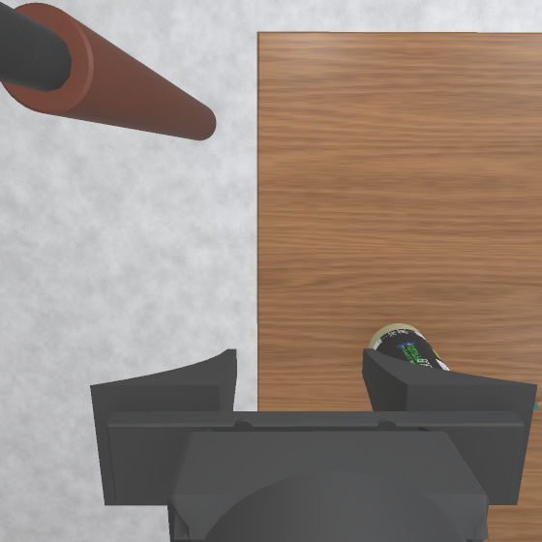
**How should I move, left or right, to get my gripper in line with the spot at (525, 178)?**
That's right.

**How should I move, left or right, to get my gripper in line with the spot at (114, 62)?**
That's left.

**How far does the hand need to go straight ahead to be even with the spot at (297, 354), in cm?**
About 28.2 centimetres along the axis.

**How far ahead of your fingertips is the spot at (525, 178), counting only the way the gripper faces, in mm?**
The spot at (525, 178): 273 millimetres.

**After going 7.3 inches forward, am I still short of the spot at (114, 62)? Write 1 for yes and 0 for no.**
1

